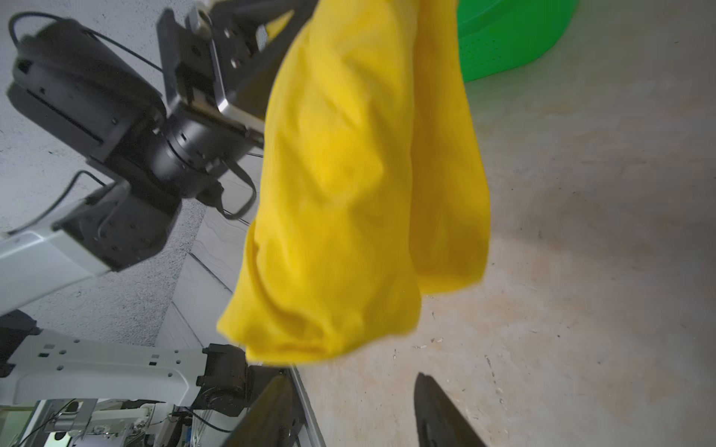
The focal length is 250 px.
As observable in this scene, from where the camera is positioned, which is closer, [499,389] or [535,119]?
[499,389]

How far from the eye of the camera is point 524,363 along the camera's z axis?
196mm

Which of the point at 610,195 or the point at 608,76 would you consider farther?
the point at 608,76

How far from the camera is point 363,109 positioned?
0.248 feet

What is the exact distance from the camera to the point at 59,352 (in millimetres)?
286

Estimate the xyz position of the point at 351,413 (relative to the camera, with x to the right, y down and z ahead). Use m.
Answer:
(-0.003, 0.215, 0.319)

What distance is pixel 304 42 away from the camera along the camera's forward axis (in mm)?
89

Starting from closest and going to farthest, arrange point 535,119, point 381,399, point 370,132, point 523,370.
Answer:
point 370,132 < point 523,370 < point 535,119 < point 381,399

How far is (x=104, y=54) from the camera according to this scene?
17.5 centimetres

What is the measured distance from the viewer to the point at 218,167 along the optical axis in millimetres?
211

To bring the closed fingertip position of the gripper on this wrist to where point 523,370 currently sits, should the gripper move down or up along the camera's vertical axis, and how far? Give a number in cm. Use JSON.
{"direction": "down", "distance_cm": 4.9}

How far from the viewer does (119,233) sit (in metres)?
0.220

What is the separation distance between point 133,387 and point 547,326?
1.537ft

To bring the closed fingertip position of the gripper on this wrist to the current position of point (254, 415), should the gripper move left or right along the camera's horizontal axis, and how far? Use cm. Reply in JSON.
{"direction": "left", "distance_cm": 3.2}

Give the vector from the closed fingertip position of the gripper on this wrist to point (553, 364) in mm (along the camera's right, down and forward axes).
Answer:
(141, 39, 88)

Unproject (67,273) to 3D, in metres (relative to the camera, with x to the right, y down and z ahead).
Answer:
(-0.263, 0.035, 0.230)

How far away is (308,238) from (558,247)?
21.7 cm

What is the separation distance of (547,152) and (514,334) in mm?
156

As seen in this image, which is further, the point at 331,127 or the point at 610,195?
the point at 610,195

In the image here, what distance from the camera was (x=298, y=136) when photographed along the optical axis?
0.277ft

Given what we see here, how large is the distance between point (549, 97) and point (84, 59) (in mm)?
380

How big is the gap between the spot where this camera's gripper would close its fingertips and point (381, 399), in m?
0.236

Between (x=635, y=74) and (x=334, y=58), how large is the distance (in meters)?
0.265

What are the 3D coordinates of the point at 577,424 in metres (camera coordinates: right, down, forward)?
(0.147, 0.117, 0.164)

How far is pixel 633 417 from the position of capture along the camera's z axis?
0.483 feet

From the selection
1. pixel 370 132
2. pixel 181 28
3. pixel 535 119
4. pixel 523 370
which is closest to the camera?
pixel 370 132

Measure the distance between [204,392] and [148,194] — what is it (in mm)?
288
